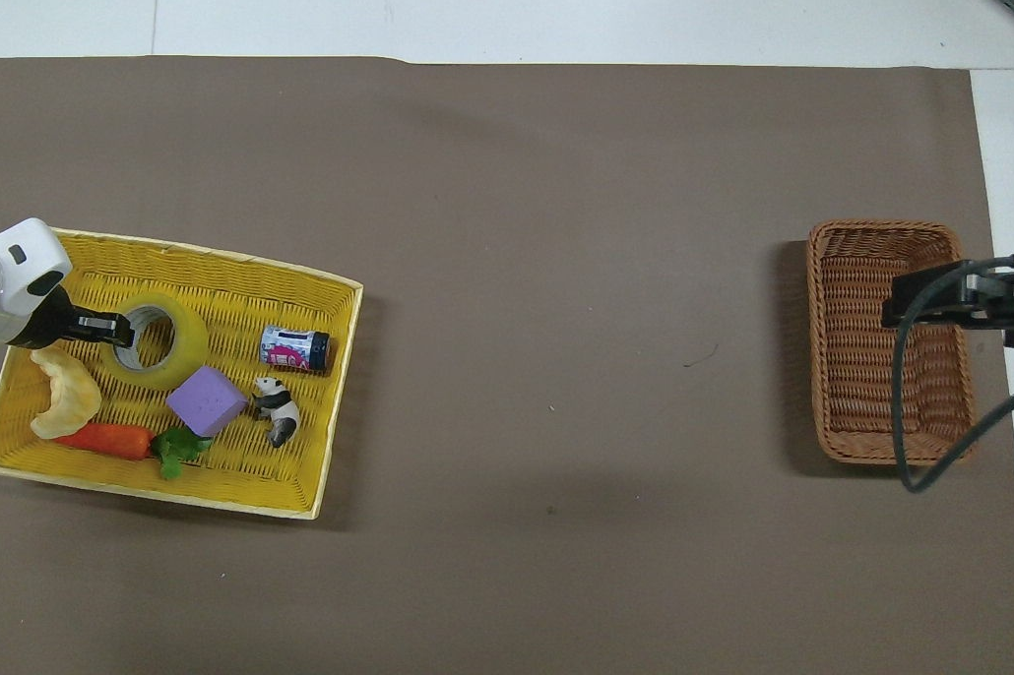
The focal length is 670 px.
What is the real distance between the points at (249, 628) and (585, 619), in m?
0.412
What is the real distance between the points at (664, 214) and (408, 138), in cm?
36.0
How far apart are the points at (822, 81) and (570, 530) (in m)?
0.705
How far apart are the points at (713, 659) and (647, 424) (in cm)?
29.2
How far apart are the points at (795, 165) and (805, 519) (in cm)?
46.8
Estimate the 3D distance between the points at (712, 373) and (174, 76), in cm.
82.6
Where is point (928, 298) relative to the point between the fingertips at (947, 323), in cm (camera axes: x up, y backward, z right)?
1.6, 7.6, -7.0
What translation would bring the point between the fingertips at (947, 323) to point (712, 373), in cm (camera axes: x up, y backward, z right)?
-6.7, -37.7, -2.1
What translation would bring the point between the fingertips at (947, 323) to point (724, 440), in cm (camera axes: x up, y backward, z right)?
-15.1, -35.9, -1.3
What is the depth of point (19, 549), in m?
0.823
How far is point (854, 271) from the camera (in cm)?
88.4
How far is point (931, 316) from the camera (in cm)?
44.9
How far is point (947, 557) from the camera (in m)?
0.847
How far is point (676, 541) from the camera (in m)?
0.848
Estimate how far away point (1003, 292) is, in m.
0.405
